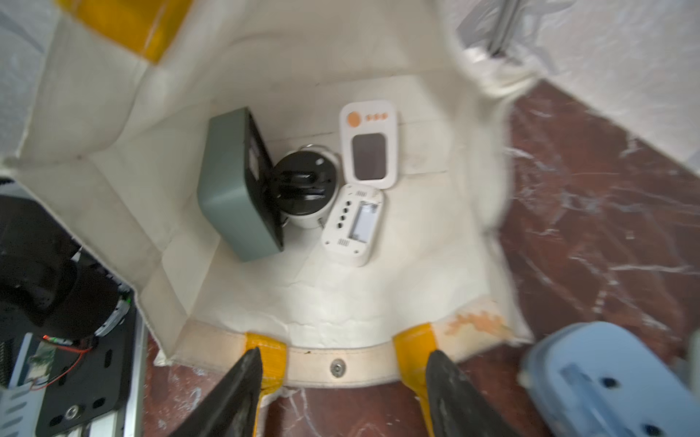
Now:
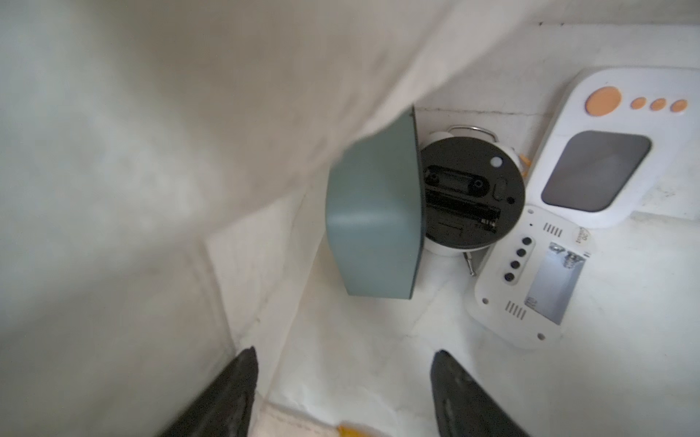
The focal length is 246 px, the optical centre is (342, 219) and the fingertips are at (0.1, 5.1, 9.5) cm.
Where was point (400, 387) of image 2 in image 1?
[289, 311]
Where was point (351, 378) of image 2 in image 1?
[252, 307]
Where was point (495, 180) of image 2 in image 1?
[319, 171]
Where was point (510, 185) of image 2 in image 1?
[327, 173]
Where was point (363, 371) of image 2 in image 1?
[260, 304]
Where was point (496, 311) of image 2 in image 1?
[333, 246]
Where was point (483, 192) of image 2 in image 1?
[314, 179]
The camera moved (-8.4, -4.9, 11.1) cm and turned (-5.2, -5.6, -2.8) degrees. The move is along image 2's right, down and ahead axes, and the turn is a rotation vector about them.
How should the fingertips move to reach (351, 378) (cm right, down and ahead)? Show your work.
Match in image 1: (252, 307)
Lens distortion: small
With the camera's turn undone = (252, 307) rotated by (5.2, 5.6, 2.8) degrees = (277, 277)
Shift in y = 277 - 378 = -101 px
Pixels from centre = 277 - 219 = 58 px
Depth = (focal length * move down - pixels from centre * move ahead) / shift = (246 * (-4.9) - 58 * 11.1) / (-101) = (-1205.4 - 643.8) / (-101) = -1849.2 / (-101) = 18.3 cm
Right of the camera ≈ 0.7 cm
Down from the camera ≈ 11.1 cm
Offset = (right, down, depth) - fingertips = (0.7, 11.1, 18.3) - (0.1, 5.1, 9.5) = (0.6, 6.0, 8.8) cm
Between the fingers? no
